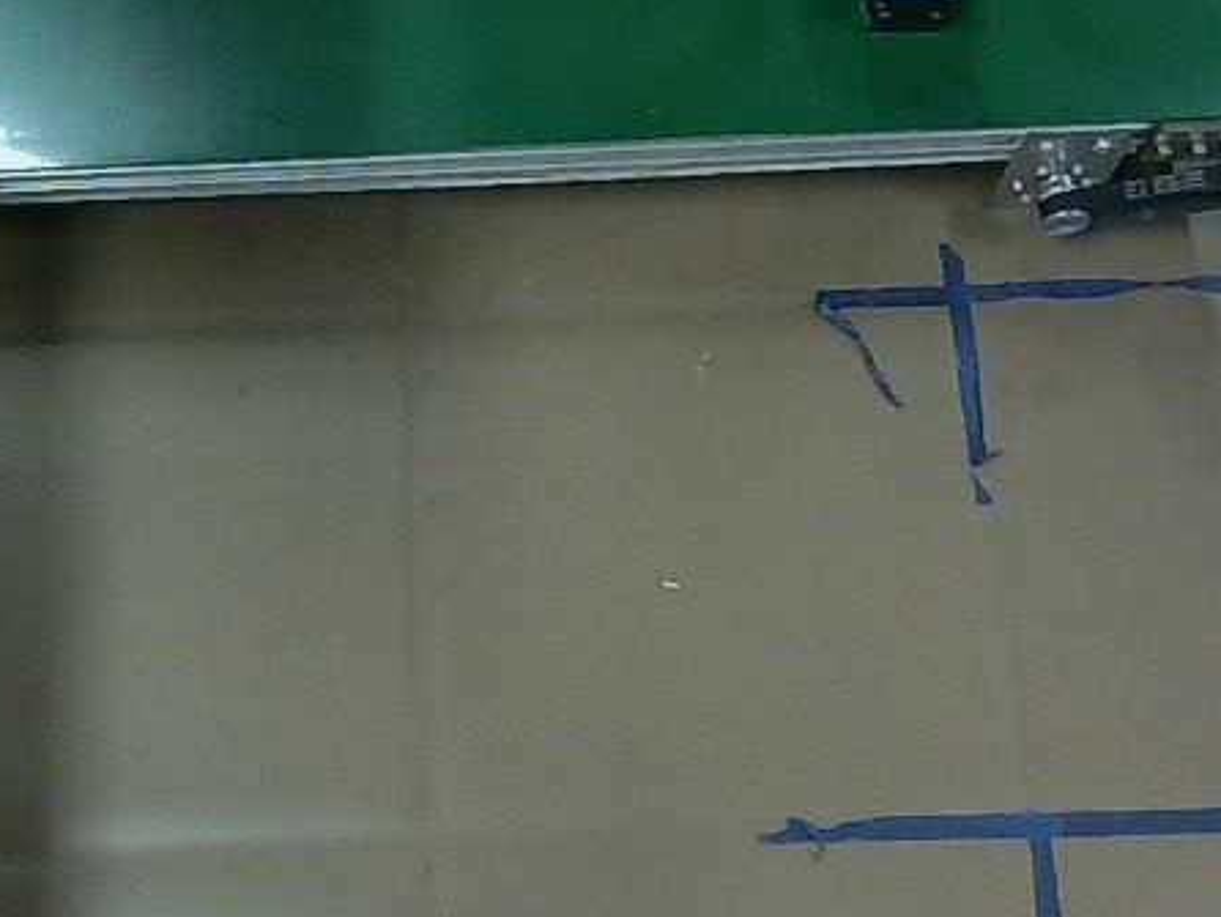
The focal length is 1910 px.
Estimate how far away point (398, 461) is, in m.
0.856
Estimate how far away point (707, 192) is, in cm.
90.2
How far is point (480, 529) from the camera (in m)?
0.838
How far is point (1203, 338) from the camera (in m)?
0.862
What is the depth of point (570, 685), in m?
0.809
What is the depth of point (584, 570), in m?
0.828
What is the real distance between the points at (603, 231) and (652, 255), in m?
0.026
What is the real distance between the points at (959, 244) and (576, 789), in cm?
31.0
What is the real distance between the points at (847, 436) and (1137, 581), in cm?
13.5
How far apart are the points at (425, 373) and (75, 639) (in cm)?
19.6
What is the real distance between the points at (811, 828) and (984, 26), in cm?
36.1
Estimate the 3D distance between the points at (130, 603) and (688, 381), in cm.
26.8
